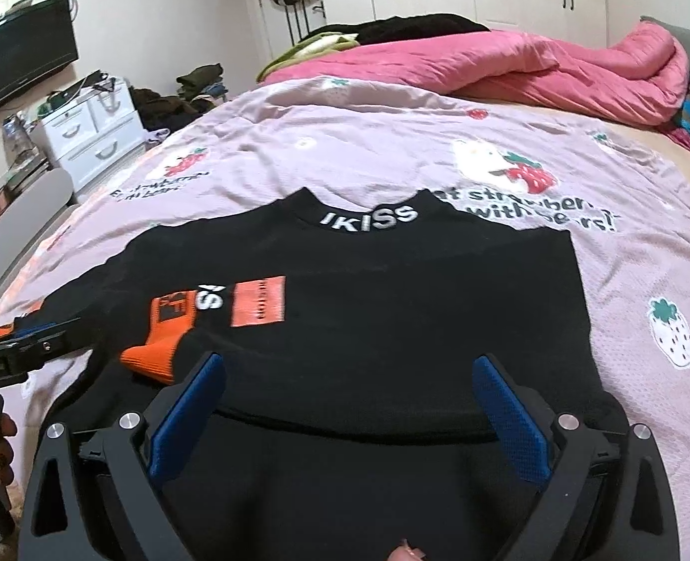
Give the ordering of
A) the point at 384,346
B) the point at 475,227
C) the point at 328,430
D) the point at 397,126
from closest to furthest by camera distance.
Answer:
the point at 328,430
the point at 384,346
the point at 475,227
the point at 397,126

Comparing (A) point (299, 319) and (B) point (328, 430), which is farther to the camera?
(A) point (299, 319)

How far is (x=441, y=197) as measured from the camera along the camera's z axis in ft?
1.016

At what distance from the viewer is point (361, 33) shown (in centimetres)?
80.7

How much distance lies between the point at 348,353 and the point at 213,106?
2133 millimetres

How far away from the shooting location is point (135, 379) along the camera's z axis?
7.29 inches

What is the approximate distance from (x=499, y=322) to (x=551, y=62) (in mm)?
903

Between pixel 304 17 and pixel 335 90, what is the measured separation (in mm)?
2730

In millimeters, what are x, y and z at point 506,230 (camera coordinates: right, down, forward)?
(147, -45, 249)

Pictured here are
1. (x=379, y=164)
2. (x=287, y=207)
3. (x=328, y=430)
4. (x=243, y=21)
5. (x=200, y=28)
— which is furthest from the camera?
(x=243, y=21)

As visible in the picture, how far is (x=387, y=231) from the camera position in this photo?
0.892 ft

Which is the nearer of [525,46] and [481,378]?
[481,378]

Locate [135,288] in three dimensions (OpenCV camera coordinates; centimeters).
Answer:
(-20.1, 0.9, 24.6)

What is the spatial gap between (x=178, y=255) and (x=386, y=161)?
0.920 ft

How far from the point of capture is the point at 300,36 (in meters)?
2.328

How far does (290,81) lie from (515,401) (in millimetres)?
682

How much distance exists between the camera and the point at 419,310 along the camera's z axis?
203mm

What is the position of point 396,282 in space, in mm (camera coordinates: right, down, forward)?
(38, 1, 225)

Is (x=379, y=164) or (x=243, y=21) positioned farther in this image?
(x=243, y=21)

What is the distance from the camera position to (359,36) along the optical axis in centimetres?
81.0

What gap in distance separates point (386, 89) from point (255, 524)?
68.3 centimetres

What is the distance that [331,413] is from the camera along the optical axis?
158mm

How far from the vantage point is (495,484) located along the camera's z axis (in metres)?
0.117
